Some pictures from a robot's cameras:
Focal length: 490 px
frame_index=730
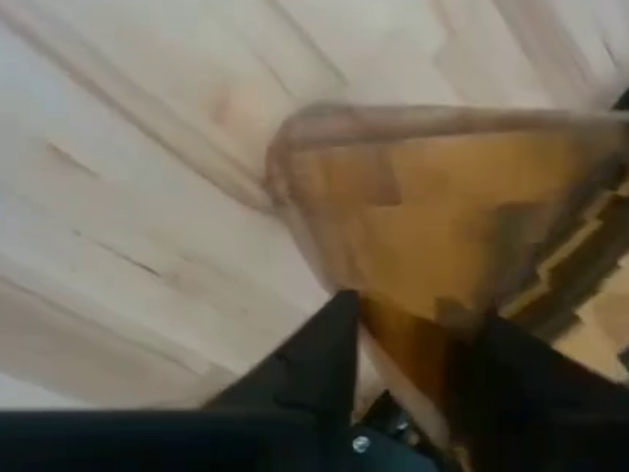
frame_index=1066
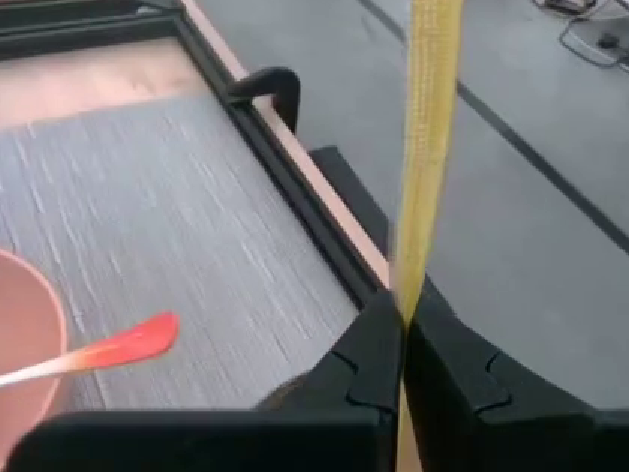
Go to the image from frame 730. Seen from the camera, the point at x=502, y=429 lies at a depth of 7.0 cm.
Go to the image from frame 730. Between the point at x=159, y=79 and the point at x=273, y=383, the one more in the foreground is the point at x=273, y=383.
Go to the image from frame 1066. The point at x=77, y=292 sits 34.6 cm from the camera.
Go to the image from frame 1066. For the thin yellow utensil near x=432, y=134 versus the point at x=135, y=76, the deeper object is the point at x=135, y=76.
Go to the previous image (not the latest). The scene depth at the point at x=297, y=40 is 20.9 cm.
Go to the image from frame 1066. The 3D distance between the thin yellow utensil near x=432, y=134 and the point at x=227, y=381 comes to 27.0 cm.
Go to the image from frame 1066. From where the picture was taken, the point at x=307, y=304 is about 36.3 cm away.
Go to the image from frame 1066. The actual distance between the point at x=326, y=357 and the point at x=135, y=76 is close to 49.2 cm.
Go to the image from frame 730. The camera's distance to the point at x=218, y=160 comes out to 21.4 cm.
